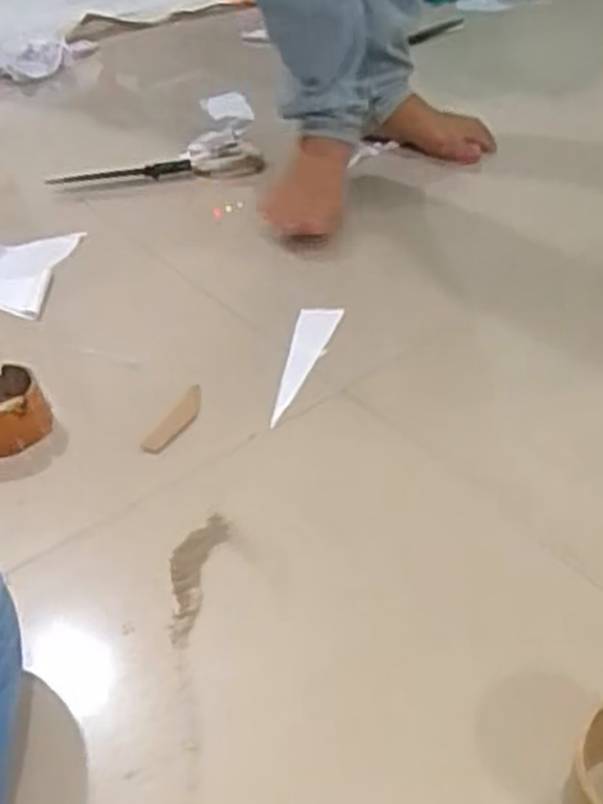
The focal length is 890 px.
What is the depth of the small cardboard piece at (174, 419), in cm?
81.1
